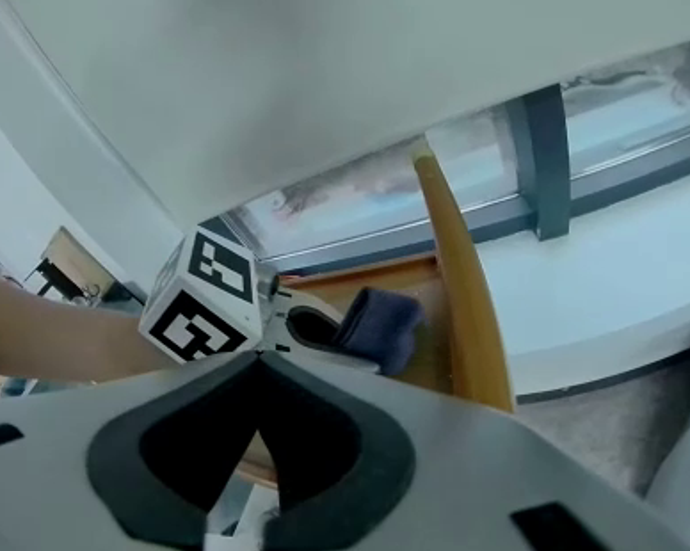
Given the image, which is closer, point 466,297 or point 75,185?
point 466,297

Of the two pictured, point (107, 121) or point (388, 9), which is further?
point (107, 121)

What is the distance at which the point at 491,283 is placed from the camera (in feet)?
2.020

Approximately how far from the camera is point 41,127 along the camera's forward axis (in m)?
0.315

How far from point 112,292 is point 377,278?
62.4 centimetres

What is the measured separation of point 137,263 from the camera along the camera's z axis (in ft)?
1.898

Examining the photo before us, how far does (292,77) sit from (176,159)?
0.350 meters

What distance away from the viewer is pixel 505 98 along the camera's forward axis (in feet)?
1.171

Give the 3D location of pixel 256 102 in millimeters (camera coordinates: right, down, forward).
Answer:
(-145, -311, 400)

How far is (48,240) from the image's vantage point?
54.4 centimetres

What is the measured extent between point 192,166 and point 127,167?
0.821ft

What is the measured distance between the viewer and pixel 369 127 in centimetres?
42.1

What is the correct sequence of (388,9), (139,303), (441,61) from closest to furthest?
(388,9) < (441,61) < (139,303)

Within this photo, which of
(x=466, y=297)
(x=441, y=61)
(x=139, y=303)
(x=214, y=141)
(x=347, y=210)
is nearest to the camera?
(x=466, y=297)

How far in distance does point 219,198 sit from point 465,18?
602 mm

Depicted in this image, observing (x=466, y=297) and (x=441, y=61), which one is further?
(x=441, y=61)

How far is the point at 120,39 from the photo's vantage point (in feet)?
0.935

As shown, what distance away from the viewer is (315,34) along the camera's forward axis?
31.2cm

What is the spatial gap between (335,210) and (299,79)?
65.3 centimetres

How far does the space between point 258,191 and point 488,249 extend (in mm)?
573

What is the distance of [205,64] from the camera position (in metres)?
0.345

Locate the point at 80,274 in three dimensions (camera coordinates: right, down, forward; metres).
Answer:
(-0.778, 0.034, 0.565)

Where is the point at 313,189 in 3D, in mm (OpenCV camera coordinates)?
(-115, -341, 1030)
